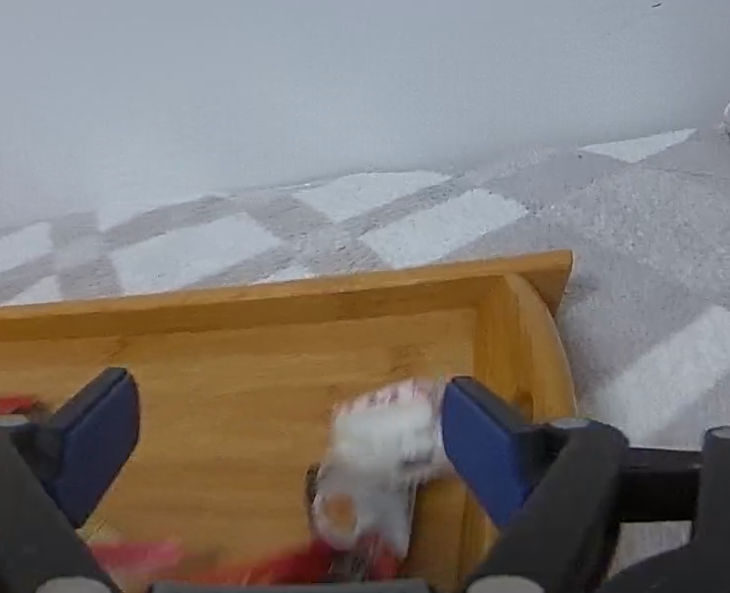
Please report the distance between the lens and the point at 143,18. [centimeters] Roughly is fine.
It's about 47 centimeters away.

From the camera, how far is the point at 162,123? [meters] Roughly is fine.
Maybe 0.52 meters.

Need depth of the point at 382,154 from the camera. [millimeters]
The point at 382,154 sits about 518 millimeters away.

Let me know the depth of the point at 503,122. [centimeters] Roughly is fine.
Around 49 centimeters.

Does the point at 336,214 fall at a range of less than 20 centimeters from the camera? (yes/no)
No

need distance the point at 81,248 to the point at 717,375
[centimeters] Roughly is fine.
~40 centimeters

